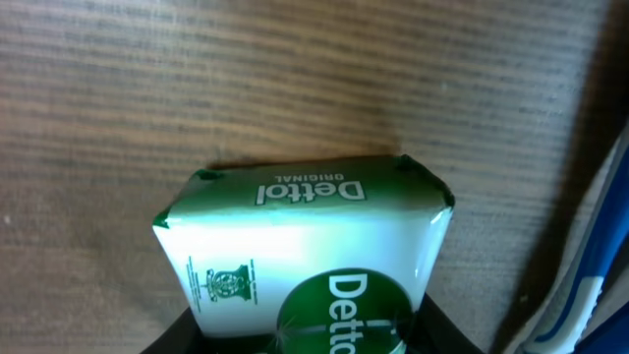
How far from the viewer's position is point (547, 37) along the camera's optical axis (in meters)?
0.070

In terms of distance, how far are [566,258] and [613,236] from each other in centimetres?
2.1

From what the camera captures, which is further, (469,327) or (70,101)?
(469,327)

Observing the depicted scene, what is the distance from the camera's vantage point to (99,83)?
0.070m

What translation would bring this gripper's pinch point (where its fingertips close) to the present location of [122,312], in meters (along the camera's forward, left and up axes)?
(0.009, 0.063, -0.011)

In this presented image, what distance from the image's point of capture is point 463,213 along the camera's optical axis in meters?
0.092

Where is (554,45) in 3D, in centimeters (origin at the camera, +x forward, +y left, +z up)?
(7.1, -5.4, 3.0)

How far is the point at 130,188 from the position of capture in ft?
0.271

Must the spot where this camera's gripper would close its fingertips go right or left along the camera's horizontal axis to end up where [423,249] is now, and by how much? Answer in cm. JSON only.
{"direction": "right", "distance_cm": 2.0}

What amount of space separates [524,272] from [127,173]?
124 millimetres

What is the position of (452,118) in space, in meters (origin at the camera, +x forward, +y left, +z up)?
(0.078, -0.033, 0.015)

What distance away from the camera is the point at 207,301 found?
0.060m

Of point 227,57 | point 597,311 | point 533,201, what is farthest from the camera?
point 597,311

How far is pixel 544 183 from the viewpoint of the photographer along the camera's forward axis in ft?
0.289

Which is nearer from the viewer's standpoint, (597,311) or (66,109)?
(66,109)

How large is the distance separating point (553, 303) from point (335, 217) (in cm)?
9.2

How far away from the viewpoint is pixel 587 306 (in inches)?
3.59

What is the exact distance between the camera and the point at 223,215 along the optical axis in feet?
0.175

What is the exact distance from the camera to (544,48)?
71 mm

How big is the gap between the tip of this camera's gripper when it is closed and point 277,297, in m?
0.038

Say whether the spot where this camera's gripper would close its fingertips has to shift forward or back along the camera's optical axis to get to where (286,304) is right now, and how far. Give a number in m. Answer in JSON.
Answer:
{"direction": "back", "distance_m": 0.034}

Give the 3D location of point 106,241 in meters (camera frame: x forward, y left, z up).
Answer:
(0.091, 0.060, -0.018)

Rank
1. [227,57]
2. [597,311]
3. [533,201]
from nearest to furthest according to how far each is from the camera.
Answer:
[227,57] < [533,201] < [597,311]

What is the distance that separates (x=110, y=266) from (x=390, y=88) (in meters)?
0.095

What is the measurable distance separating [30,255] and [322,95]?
0.096 metres

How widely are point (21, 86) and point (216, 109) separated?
1.66 inches

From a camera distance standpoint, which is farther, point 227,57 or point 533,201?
point 533,201
